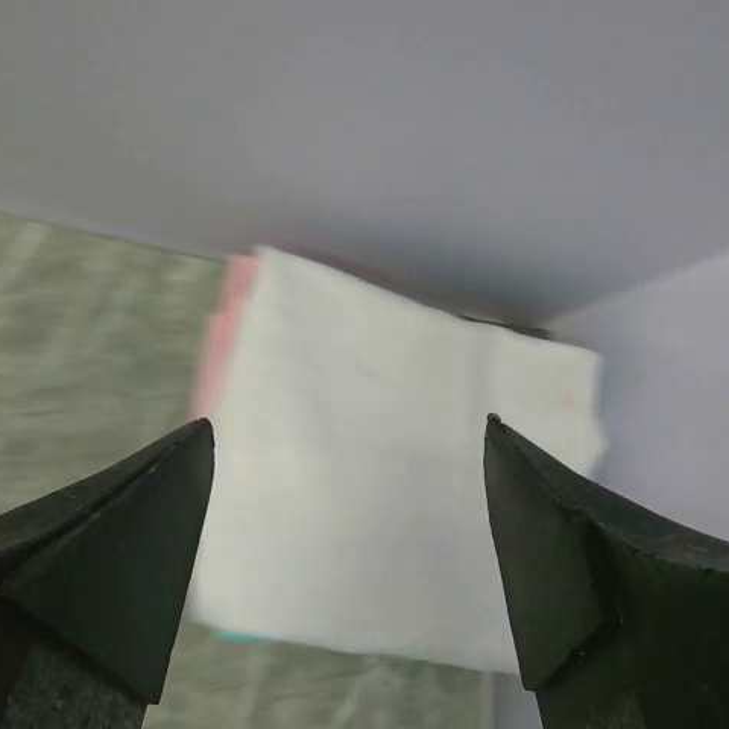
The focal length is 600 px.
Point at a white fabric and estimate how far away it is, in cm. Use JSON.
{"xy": [347, 539], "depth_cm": 30.8}
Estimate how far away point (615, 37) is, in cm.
20.1
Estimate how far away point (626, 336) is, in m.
0.393
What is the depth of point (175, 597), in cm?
12.0
